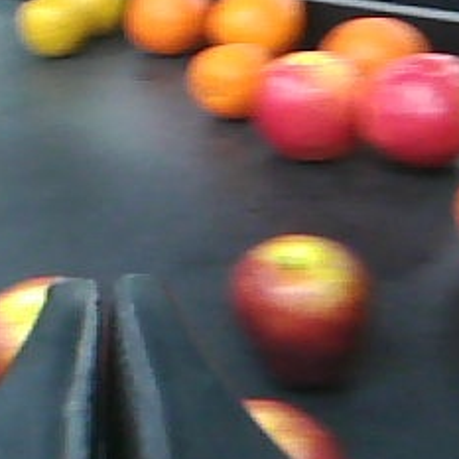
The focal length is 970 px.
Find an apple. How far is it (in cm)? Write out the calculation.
Position in the image: (296, 286)
Endpoints: (300, 235), (300, 387)
Span in pixels = 387 − 235 = 152 px
True span ≈ 8.2 cm
Distance from the camera = focal length × true span ÷ span in pixels = 970 × 8.2 ÷ 152 = 52.3 cm
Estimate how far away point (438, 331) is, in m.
0.591
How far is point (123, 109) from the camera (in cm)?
100.5
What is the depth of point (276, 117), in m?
0.810
